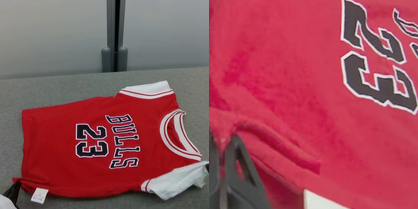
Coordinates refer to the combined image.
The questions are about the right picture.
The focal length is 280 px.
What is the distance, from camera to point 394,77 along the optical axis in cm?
27.5

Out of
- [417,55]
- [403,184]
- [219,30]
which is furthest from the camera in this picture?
[417,55]

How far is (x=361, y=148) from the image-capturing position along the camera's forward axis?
216 mm

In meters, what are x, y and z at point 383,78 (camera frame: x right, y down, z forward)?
(0.057, -0.021, 0.265)

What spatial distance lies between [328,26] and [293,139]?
0.112m

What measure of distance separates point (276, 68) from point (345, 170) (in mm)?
83

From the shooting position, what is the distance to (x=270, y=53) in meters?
0.198

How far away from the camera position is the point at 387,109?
9.87 inches

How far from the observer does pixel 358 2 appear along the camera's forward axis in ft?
0.945

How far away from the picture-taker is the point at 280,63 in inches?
7.87

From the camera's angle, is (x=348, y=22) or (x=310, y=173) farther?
(x=348, y=22)

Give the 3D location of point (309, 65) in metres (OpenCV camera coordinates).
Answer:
(-0.003, -0.028, 0.217)

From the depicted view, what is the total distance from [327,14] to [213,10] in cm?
10.3

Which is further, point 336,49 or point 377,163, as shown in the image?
point 336,49

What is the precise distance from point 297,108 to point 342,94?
0.045m

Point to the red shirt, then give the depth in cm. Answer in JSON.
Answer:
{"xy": [276, 51], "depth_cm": 20.2}

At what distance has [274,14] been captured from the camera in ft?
0.703

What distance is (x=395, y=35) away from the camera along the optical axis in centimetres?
31.3
